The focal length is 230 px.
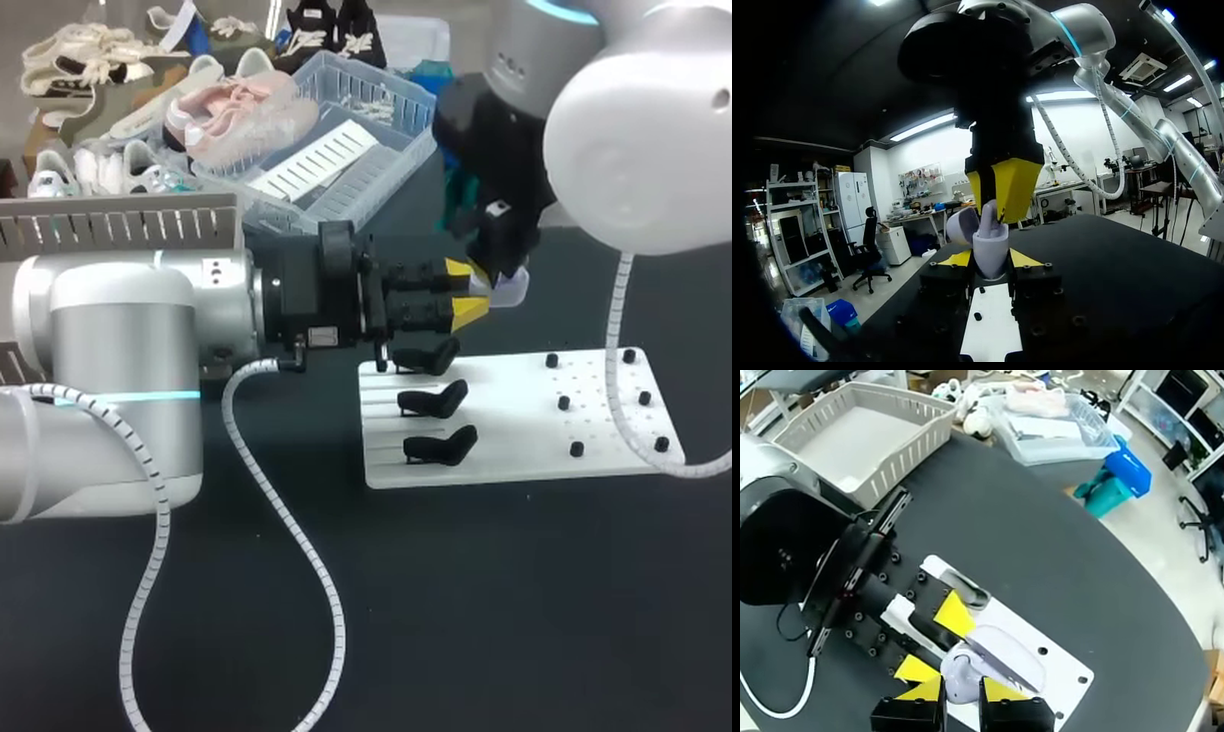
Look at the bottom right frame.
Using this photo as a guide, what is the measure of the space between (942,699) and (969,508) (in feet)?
1.009

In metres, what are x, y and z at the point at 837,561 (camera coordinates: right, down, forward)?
(-0.088, 0.003, 0.121)

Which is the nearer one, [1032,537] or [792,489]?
[792,489]

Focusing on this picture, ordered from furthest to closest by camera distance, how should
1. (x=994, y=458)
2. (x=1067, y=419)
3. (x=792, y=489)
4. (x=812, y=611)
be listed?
1. (x=1067, y=419)
2. (x=994, y=458)
3. (x=812, y=611)
4. (x=792, y=489)

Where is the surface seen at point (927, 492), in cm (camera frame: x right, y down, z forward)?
(-8.7, -9.8, 36.2)

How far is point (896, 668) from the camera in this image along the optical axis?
0.112 metres

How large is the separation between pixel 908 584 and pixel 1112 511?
63.84 inches

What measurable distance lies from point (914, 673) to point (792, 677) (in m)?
0.299

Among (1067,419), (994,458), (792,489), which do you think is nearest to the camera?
(792,489)

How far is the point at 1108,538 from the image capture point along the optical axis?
37.4 cm

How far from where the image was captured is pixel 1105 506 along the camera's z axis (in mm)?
1198

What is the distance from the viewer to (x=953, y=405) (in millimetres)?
348

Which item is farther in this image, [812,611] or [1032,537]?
[1032,537]

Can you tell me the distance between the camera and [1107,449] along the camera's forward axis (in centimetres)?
56.6

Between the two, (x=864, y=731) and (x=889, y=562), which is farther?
(x=864, y=731)

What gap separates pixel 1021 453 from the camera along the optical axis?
51.9cm

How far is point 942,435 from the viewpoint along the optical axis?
15.15 inches

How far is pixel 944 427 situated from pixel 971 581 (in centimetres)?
27.7

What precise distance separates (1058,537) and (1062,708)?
260mm

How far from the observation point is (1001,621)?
28.9 centimetres

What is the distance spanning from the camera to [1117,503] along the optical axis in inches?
44.45

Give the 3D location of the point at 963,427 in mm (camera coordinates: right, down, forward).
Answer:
(-58, -467, 770)

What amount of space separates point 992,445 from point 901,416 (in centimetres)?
31.9
